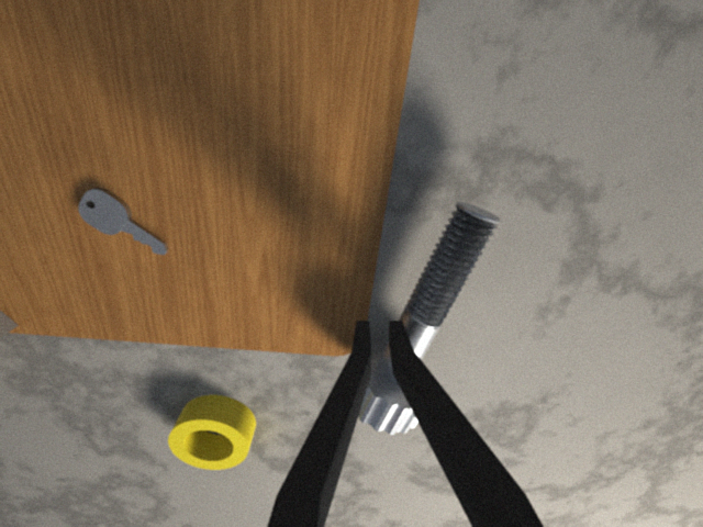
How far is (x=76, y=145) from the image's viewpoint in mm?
141

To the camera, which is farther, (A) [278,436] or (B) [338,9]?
(A) [278,436]

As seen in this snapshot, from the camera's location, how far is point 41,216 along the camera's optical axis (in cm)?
15.5

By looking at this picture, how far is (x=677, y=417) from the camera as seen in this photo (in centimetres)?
23.0

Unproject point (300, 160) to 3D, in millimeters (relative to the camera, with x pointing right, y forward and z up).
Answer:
(-24, 145, 47)

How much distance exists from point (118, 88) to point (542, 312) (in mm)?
240

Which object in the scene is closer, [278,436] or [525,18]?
[525,18]

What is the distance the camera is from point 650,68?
13.2 centimetres

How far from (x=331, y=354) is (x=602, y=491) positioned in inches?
10.98

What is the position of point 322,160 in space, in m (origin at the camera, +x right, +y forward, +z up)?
(-0.013, 0.145, 0.047)

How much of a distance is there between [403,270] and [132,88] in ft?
0.487

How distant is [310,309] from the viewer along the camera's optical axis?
0.596ft

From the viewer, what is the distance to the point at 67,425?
8.77 inches

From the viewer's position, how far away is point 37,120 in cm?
13.6

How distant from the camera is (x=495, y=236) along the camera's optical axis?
164mm

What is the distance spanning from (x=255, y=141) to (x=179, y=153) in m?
0.035

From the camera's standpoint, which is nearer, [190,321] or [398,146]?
[398,146]
